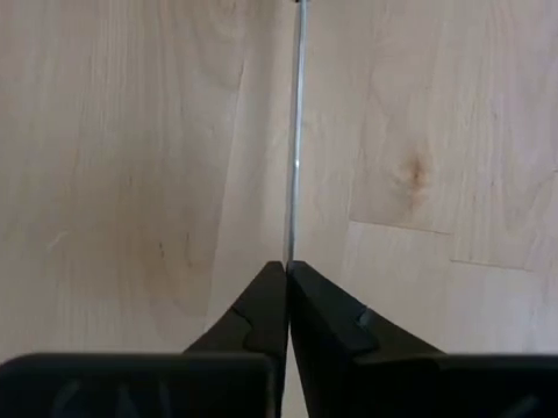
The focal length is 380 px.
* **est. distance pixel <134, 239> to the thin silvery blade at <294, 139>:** 0.062 meters
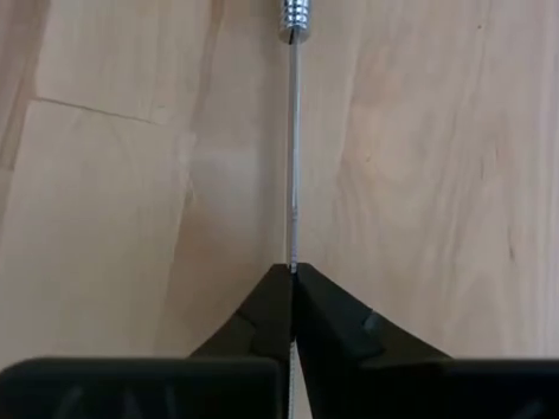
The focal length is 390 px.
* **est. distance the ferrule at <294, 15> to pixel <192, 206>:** 0.064 meters
